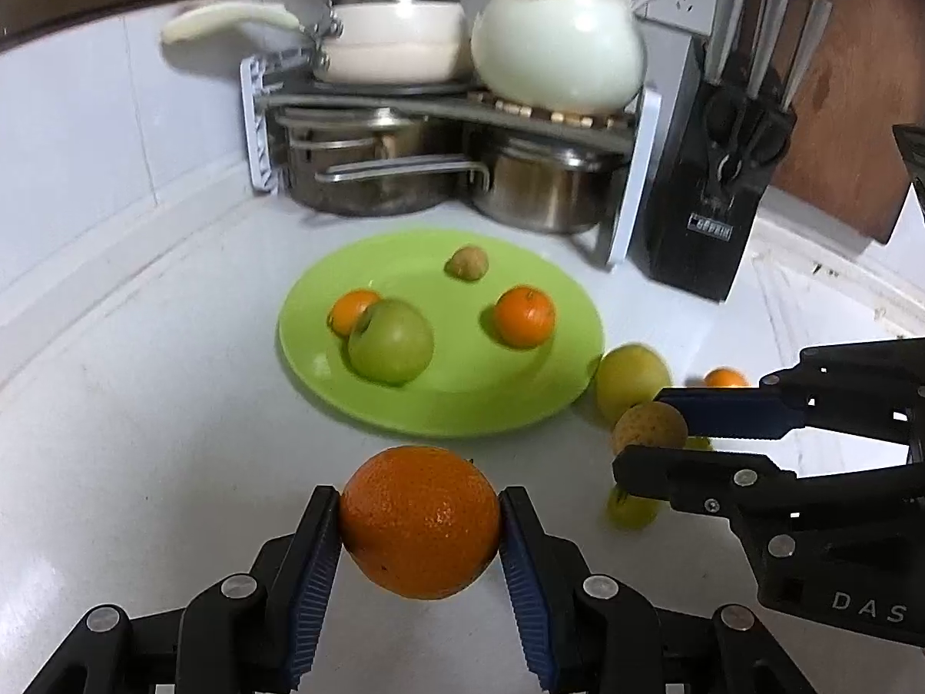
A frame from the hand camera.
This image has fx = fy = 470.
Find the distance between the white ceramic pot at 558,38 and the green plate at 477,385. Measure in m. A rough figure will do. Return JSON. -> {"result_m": 0.27}
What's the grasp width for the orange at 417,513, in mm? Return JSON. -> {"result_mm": 38}
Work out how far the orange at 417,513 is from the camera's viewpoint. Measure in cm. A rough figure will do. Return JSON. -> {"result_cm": 10}
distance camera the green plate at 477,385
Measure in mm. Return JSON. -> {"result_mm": 292}
